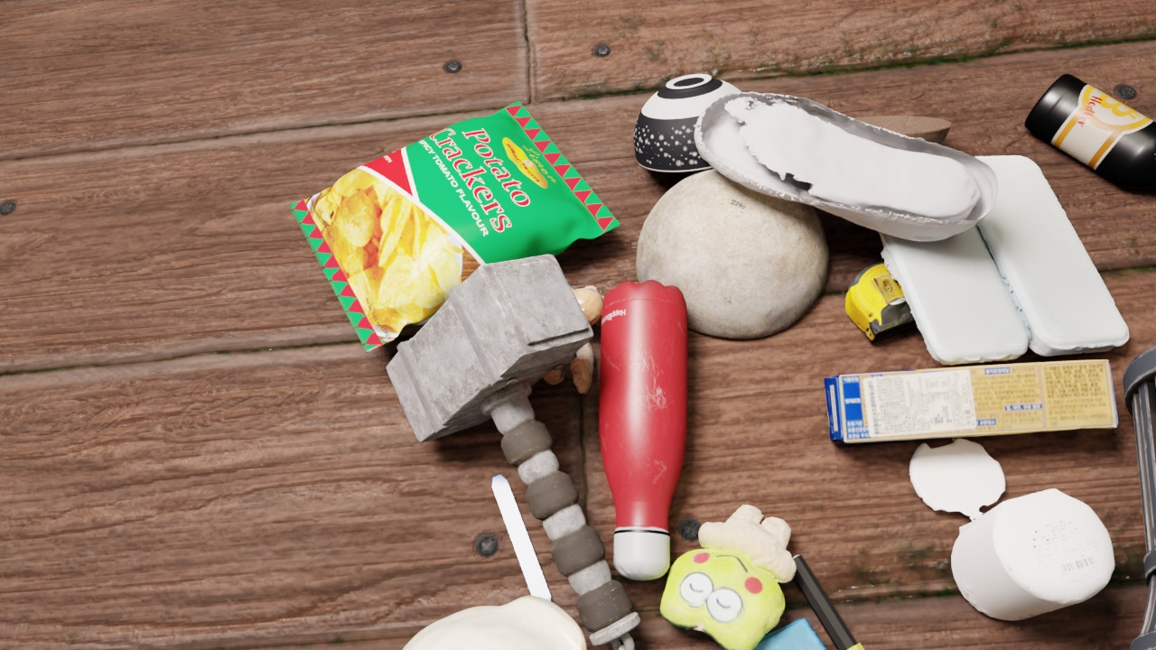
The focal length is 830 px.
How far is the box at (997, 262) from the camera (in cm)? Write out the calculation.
Edge pixels: (979, 156), (1084, 352)
Physical size across the view ≈ 19.4 cm
Size in pixels = sqrt((1084 - 979)^2 + (352 - 156)^2) = 222 px
Distance from the camera = focal length * physical size / size in pixels = 830 * 19.4 / 222 = 72.5 cm
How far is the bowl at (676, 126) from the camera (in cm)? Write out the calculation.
Edge pixels: (701, 73), (662, 173)
Physical size across the view ≈ 10.2 cm
Size in pixels = sqrt((701 - 662)^2 + (173 - 73)^2) = 107 px
Distance from the camera = focal length * physical size / size in pixels = 830 * 10.2 / 107 = 79.1 cm
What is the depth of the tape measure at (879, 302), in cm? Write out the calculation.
Edge pixels: (861, 271), (891, 329)
Physical size across the view ≈ 5.8 cm
Size in pixels = sqrt((891 - 861)^2 + (329 - 271)^2) = 65 px
Distance from the camera = focal length * physical size / size in pixels = 830 * 5.8 / 65 = 74.1 cm
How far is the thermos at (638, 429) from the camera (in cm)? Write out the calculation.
Edge pixels: (644, 280), (642, 581)
Physical size across the view ≈ 24.5 cm
Size in pixels = sqrt((644 - 642)^2 + (581 - 280)^2) = 301 px
Distance from the camera = focal length * physical size / size in pixels = 830 * 24.5 / 301 = 67.6 cm
